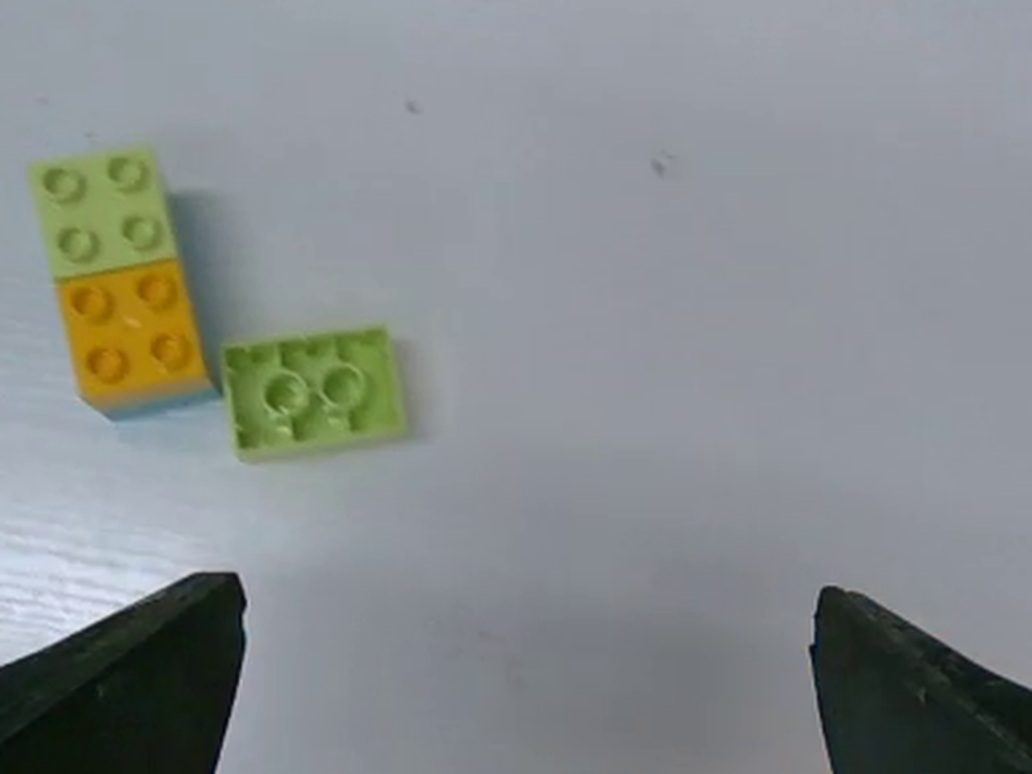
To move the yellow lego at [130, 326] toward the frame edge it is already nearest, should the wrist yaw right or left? right
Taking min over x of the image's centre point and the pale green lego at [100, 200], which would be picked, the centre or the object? the object
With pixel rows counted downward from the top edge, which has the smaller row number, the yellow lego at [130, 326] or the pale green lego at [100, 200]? the pale green lego
